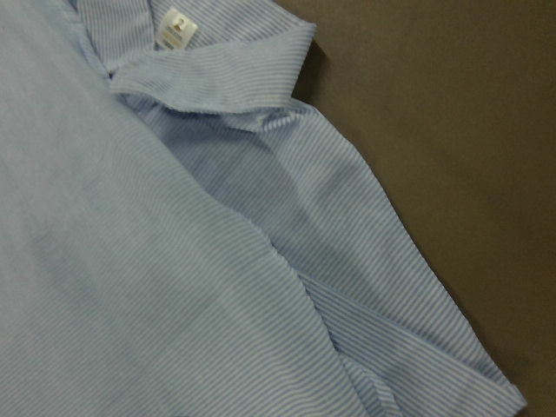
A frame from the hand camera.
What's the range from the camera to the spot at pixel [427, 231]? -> 20.2 cm.
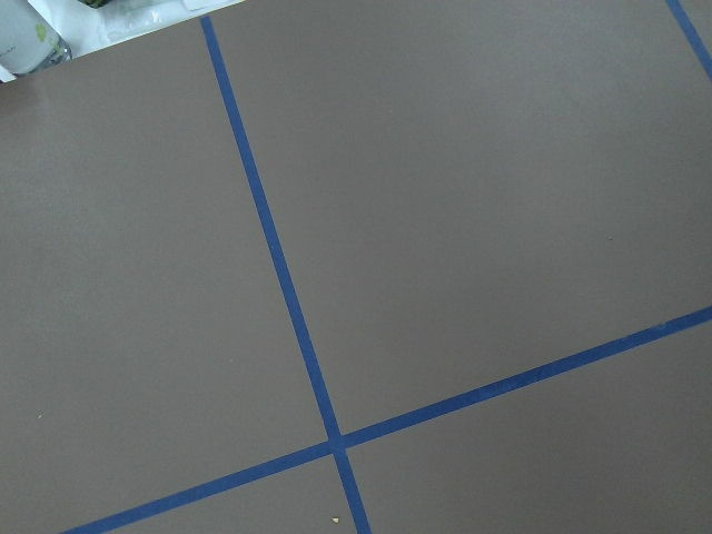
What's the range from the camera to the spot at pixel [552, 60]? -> 44.7 cm.
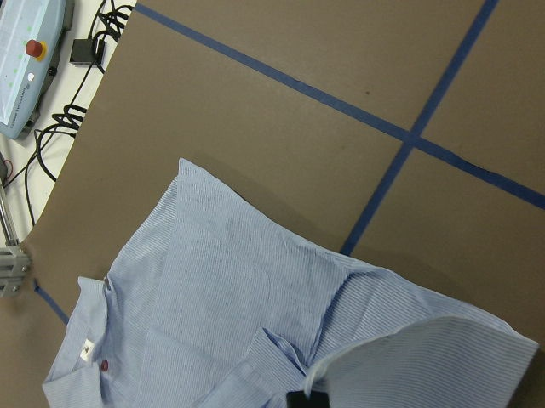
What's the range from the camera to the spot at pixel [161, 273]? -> 45.0 cm.
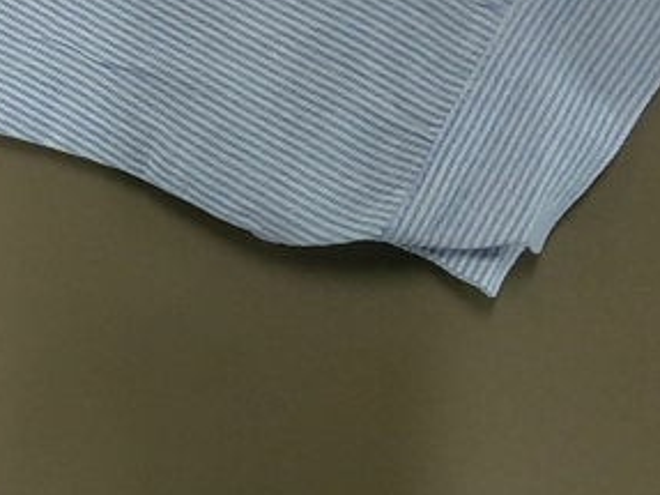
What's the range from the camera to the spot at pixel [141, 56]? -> 30.0 cm.
